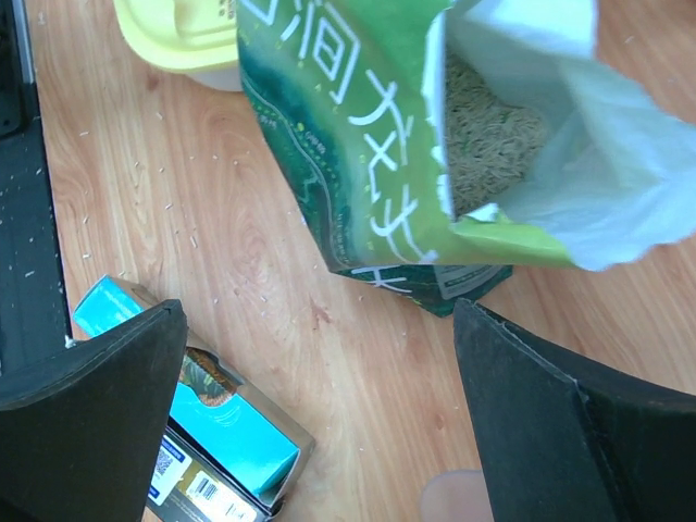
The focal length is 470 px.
from the fingertips, is the green bag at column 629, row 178 under 4 centimetres away
True or false? false
